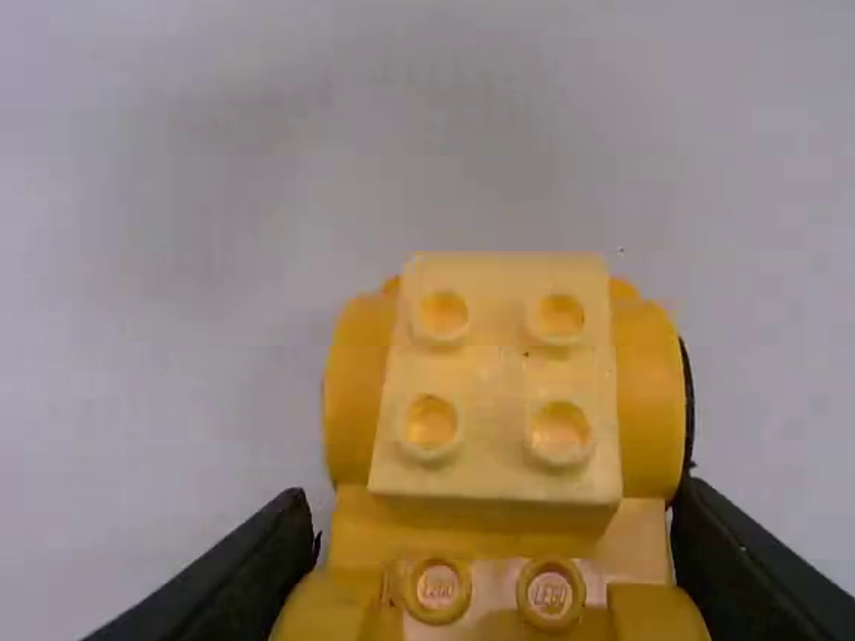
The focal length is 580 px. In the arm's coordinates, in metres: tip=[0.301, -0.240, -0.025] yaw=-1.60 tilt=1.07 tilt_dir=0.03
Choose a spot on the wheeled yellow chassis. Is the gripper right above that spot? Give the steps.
Wheeled yellow chassis: pixel (652, 404)
Going straight down, the gripper lands at: (490, 514)
Offset right in the picture ~ 0.025 m
Offset up in the picture ~ 0.010 m
Picture right, in the arm's axes = (cos(yaw), sin(yaw)) = (cos(-1.60), sin(-1.60)) = (-0.029, -1.000)
Picture up, in the arm's axes = (-sin(yaw), cos(yaw)) = (1.000, -0.029)
Move = offset right * picture right + offset up * picture up = 0.025 * (-0.029, -1.000) + 0.010 * (1.000, -0.029) = (0.009, -0.025) m
New position = tip + move = (0.301, -0.240) + (0.009, -0.025) = (0.310, -0.265) m
Length of the move = sqrt(0.009**2 + (-0.025)**2) = 0.027 m
Lined up (within 0.02 m)? 0.027 >= 0.02, so no
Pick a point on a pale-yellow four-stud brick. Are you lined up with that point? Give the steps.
Pale-yellow four-stud brick: pixel (500, 331)
Going straight down, the gripper lands at: (490, 514)
Offset right in the picture ~ 0.004 m
Offset up in the picture ~ 0.017 m
Picture right, in the arm's axes = (cos(yaw), sin(yaw)) = (cos(-1.60), sin(-1.60)) = (-0.029, -1.000)
Picture up, in the arm's axes = (-sin(yaw), cos(yaw)) = (1.000, -0.029)
Move = offset right * picture right + offset up * picture up = 0.004 * (-0.029, -1.000) + 0.017 * (1.000, -0.029) = (0.017, -0.004) m
New position = tip + move = (0.301, -0.240) + (0.017, -0.004) = (0.318, -0.244) m
Length of the move = sqrt(0.017**2 + (-0.004)**2) = 0.017 m
Lined up (within 0.02 m)? 0.017 < 0.02, so yes
